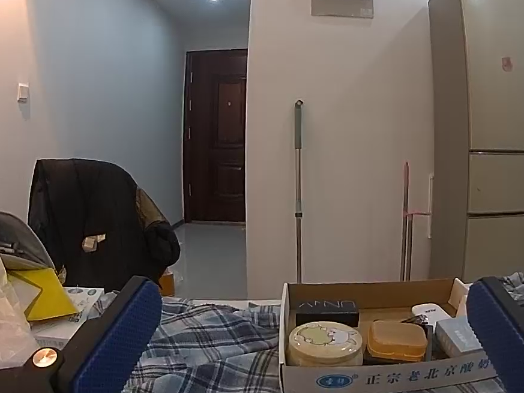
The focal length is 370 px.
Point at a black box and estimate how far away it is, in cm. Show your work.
Location: (326, 311)
Edge pixels: (295, 314), (359, 314)
Size in the image = 359 - 295 = 64 px
Physical size ~ 6.8 cm
Depth = focal length * physical size / size in the image = 370 * 6.8 / 64 = 39.3 cm
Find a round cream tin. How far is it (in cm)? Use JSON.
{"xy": [325, 343], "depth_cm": 31.0}
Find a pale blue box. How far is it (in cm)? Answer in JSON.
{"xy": [456, 333], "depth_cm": 33.3}
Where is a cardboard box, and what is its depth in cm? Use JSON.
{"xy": [375, 372], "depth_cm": 29.0}
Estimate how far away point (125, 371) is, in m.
0.080
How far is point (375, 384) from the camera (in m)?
0.292
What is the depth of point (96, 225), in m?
1.295
